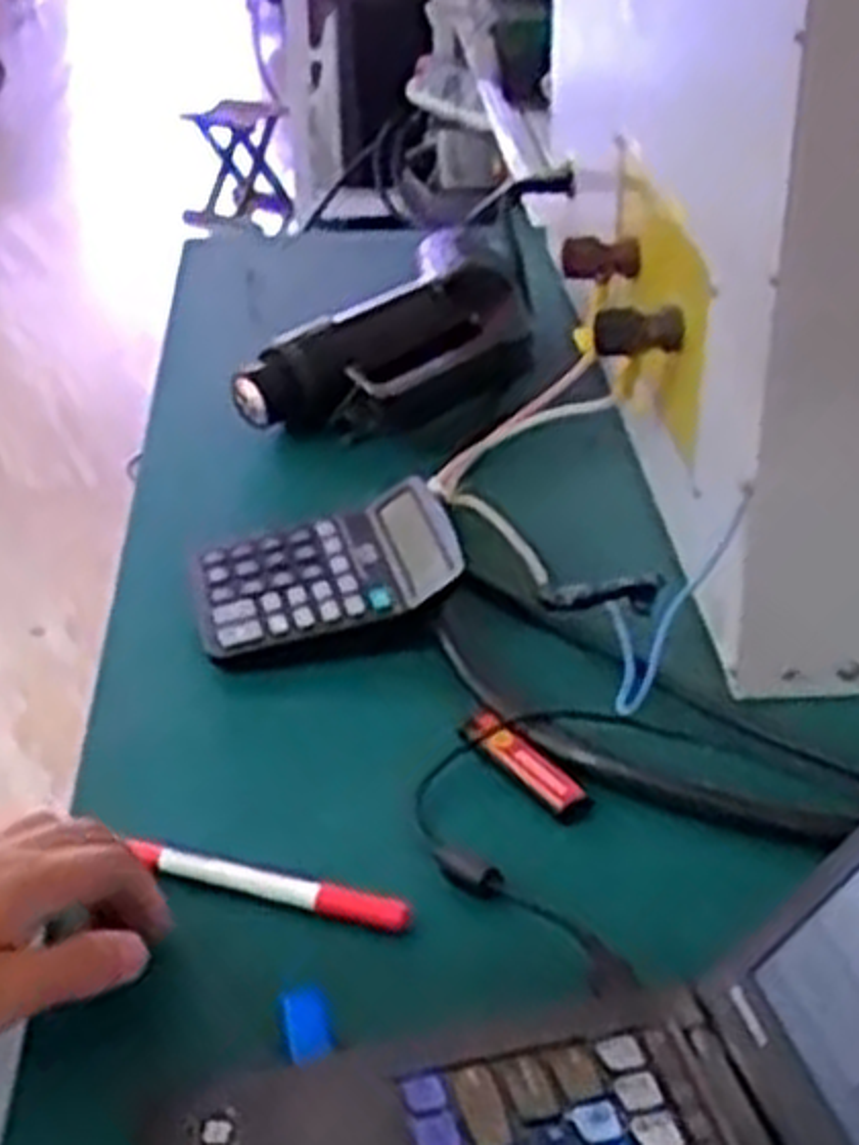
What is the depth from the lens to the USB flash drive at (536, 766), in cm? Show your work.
Edge pixels: (471, 717), (582, 814)
Actual size across the view ~ 6.9 cm
Apparent size = sqrt((582 - 471)**2 + (814 - 717)**2) = 147 px
Focal length ~ 1580 px
Distance = focal length * actual size / apparent size = 1580 * 6.9 / 147 = 74.2 cm
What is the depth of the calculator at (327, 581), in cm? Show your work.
Edge pixels: (197, 624), (457, 530)
Actual size across the view ~ 15.4 cm
Apparent size = sqrt((457 - 197)**2 + (624 - 530)**2) = 276 px
Distance = focal length * actual size / apparent size = 1580 * 15.4 / 276 = 88.2 cm
